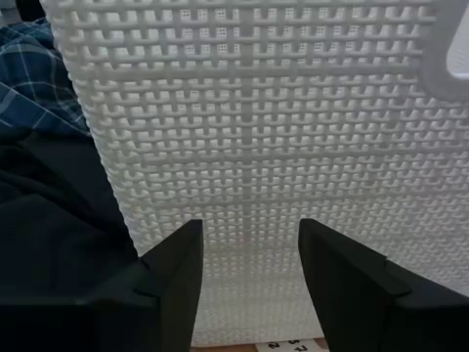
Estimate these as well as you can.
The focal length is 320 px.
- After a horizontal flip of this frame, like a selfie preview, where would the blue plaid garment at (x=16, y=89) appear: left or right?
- Right.
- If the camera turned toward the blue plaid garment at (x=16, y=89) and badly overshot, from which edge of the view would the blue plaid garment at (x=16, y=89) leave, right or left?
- Right.
